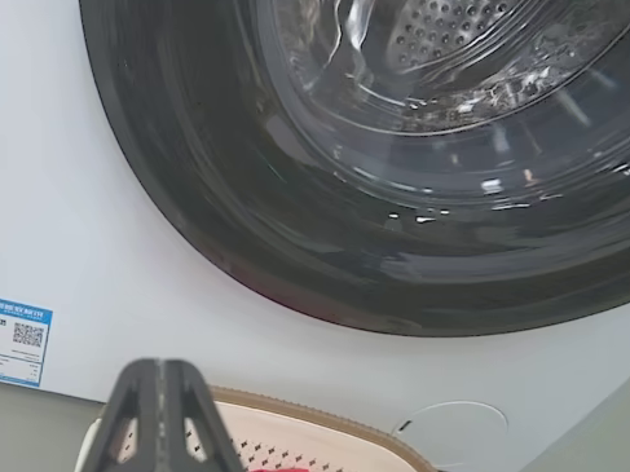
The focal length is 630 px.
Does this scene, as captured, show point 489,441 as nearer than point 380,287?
No

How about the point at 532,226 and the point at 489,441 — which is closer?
the point at 532,226

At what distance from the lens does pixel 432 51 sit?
470mm

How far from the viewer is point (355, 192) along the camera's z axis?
0.47 meters

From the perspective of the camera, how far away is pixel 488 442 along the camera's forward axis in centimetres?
66.6

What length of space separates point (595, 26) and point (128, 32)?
0.30 m

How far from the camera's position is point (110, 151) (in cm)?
43.6

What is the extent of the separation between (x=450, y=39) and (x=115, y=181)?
0.24 m

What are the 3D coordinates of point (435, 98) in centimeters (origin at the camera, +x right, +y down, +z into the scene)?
(7.8, -9.2, 48.2)

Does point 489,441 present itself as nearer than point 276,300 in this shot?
No

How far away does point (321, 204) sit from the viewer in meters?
0.46

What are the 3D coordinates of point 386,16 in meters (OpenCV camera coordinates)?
(0.042, -0.141, 0.454)

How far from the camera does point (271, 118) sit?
437 millimetres

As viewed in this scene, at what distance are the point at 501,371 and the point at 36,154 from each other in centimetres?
44.1

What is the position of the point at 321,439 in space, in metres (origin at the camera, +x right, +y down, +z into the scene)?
(0.006, 0.168, 0.524)

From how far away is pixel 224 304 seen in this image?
0.52m

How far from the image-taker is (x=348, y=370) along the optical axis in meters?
0.58

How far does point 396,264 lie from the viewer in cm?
48.5

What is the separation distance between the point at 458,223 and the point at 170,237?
207 mm

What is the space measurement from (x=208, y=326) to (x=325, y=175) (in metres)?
0.17

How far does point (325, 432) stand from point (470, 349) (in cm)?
15.2
